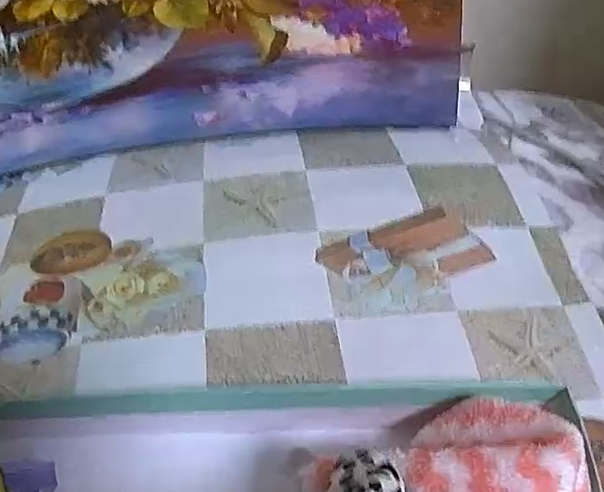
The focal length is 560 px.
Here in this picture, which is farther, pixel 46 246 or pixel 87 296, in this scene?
pixel 46 246

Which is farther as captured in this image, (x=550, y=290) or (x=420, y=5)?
(x=420, y=5)

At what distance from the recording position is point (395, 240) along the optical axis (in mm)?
324

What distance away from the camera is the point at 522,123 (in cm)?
43.5

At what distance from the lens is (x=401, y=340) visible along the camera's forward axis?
10.78 inches

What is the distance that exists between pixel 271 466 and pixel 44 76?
0.31 metres

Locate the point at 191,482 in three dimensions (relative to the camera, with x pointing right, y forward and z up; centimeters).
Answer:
(-4.7, 21.6, -9.8)

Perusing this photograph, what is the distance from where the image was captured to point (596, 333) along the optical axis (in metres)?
0.28

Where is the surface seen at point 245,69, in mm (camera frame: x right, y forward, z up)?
(-38, 383, 127)

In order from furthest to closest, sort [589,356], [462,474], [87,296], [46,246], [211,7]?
[211,7]
[46,246]
[87,296]
[589,356]
[462,474]

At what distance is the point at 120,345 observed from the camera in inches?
10.70

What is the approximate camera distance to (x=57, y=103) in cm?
37.5

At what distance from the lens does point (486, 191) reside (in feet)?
1.18

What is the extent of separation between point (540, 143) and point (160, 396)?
0.35m

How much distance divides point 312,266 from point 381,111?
158mm

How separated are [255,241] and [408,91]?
0.17m

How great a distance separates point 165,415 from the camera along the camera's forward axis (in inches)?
8.81

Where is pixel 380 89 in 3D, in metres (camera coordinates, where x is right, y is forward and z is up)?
(0.056, 0.398, 0.117)

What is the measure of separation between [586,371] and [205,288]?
0.21m

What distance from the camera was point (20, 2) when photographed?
1.101 ft

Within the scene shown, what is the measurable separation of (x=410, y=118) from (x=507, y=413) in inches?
10.52

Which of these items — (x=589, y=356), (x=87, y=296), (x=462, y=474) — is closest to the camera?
(x=462, y=474)

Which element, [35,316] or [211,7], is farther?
[211,7]
